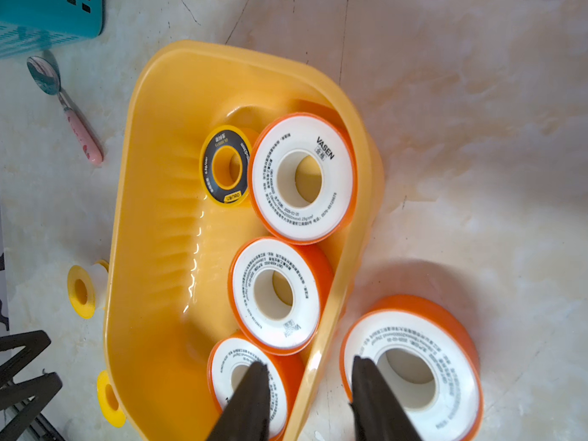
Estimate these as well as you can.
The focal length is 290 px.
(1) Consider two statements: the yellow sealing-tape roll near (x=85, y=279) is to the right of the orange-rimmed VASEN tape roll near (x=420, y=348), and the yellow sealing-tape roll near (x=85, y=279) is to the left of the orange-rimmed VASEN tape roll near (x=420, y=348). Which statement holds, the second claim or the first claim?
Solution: the second claim
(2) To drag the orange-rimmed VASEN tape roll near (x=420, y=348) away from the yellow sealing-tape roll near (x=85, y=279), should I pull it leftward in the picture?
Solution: no
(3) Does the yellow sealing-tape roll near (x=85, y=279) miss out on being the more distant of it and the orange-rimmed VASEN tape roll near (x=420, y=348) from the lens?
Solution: no
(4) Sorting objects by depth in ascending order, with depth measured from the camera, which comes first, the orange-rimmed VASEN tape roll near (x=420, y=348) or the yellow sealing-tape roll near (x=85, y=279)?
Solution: the orange-rimmed VASEN tape roll
